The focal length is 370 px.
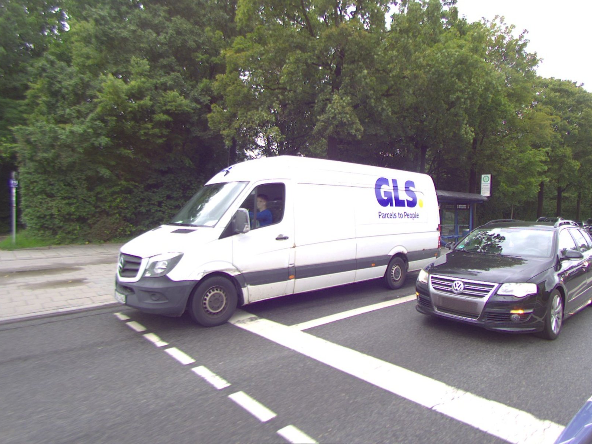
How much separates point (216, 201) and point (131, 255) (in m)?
1.40

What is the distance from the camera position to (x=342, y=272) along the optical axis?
6731 millimetres

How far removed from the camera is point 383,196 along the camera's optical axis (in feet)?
25.0

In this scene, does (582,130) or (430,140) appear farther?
(582,130)

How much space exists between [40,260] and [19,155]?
13.6ft

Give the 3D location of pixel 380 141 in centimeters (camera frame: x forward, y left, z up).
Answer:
(1829, -428, 387)

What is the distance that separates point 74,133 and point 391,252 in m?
11.4

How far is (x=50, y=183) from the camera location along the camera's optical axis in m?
14.2

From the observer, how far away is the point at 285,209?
6.10 metres

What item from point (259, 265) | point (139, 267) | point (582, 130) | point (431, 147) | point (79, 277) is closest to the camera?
point (139, 267)

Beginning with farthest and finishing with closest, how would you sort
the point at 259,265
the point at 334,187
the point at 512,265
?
the point at 334,187 → the point at 259,265 → the point at 512,265

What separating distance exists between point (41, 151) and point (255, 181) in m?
10.5

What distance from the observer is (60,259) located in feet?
35.7

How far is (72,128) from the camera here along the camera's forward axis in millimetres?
12423

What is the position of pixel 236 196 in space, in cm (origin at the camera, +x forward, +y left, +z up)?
(541, 87, 36)

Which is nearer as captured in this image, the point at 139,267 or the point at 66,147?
the point at 139,267

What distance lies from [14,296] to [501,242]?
29.1 ft

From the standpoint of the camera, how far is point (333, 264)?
6556mm

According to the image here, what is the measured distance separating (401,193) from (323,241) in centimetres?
258

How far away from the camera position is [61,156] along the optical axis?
12854mm

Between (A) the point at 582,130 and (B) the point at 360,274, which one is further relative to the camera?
(A) the point at 582,130

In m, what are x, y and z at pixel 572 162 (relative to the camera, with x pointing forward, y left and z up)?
(28.78, -22.18, 4.58)

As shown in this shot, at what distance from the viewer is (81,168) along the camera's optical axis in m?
13.6
